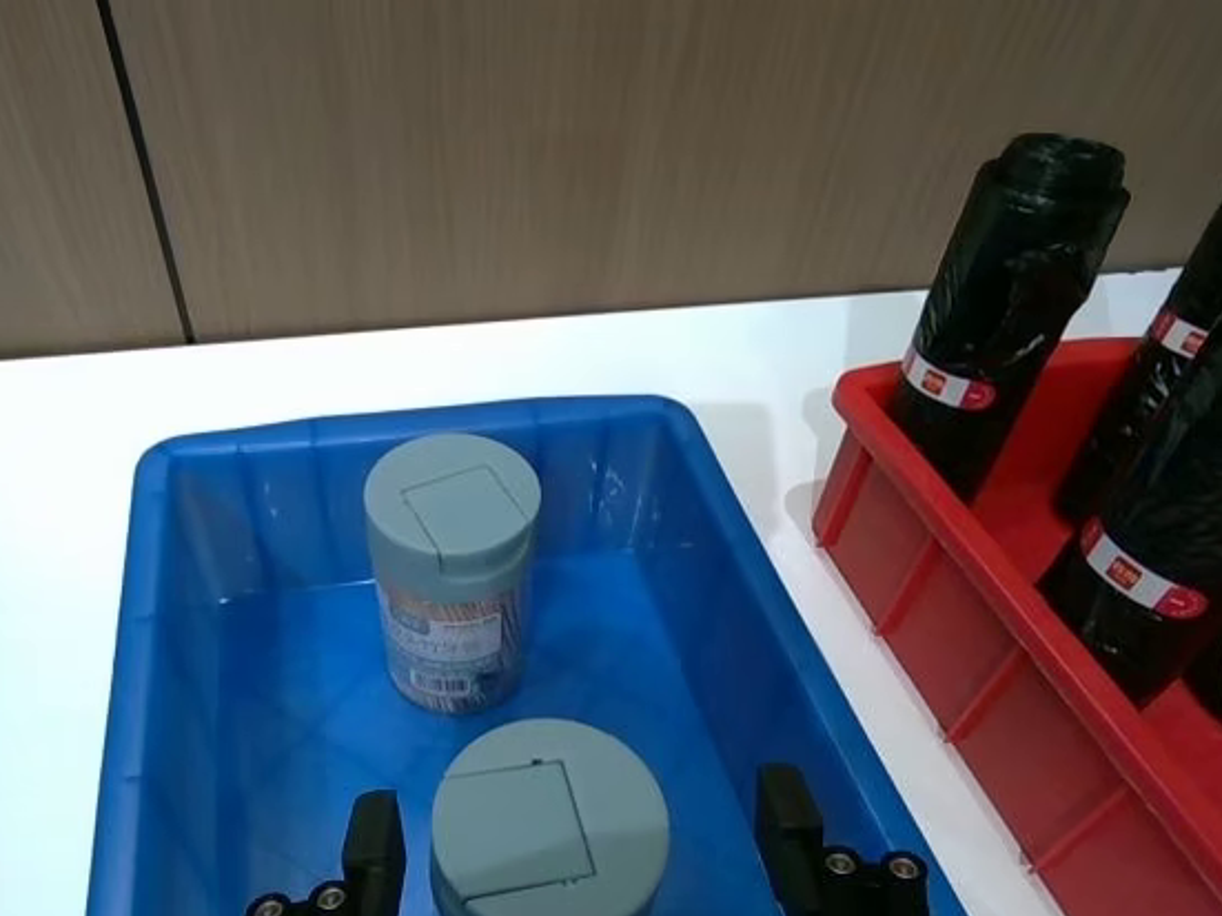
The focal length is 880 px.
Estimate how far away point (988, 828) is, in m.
0.287
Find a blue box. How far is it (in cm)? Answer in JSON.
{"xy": [260, 715], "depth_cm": 28.5}
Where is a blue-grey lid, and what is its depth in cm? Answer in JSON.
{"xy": [551, 815], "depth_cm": 18.4}
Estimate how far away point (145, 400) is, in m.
0.400
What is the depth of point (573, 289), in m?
0.467
